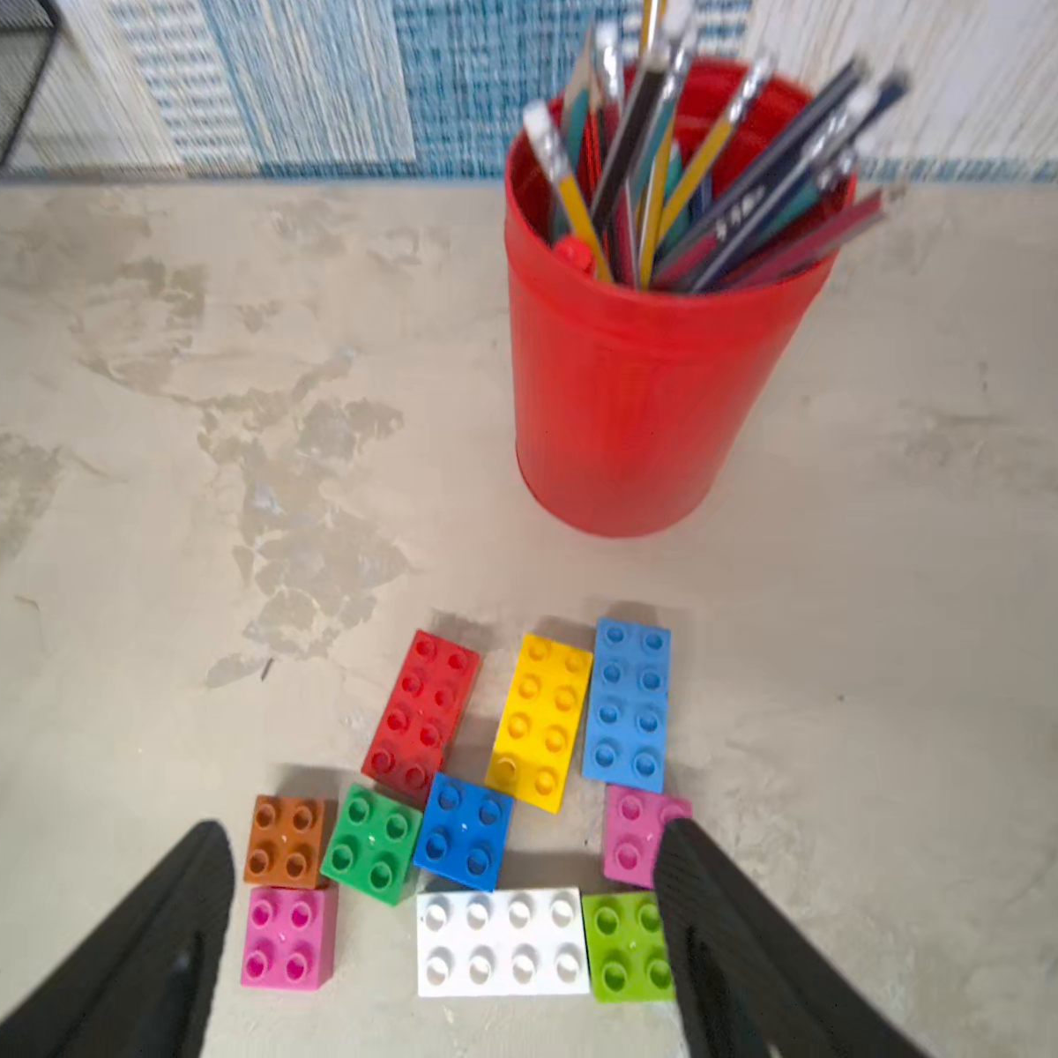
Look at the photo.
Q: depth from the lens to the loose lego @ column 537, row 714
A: 0.261 m
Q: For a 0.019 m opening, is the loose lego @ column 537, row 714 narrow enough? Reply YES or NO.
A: NO
